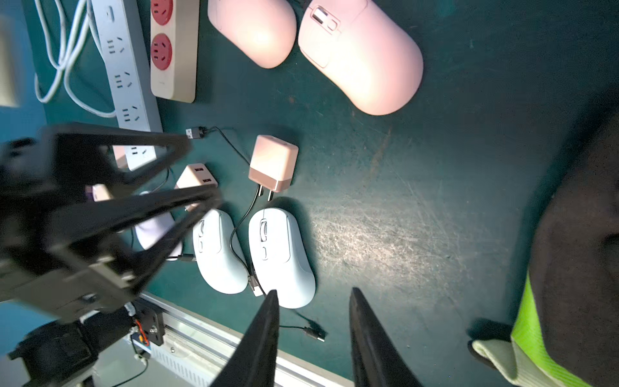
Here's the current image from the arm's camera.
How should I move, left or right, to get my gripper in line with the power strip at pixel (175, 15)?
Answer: left
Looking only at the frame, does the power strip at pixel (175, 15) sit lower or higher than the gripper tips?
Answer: higher
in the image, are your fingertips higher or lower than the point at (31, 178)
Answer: lower
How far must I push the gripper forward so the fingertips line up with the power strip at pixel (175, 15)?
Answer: 22.9 centimetres
